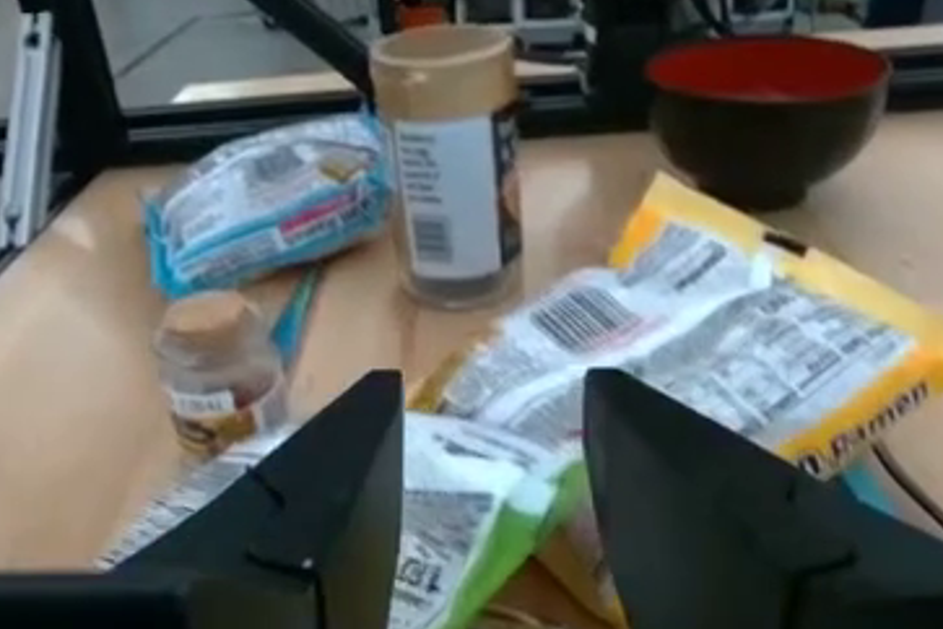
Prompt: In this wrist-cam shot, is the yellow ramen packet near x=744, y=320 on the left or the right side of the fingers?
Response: right

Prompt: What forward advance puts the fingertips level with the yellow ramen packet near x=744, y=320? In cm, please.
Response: 13.8

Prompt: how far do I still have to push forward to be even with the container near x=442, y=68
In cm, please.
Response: 23.1

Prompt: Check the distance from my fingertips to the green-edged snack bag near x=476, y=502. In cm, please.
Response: 6.5

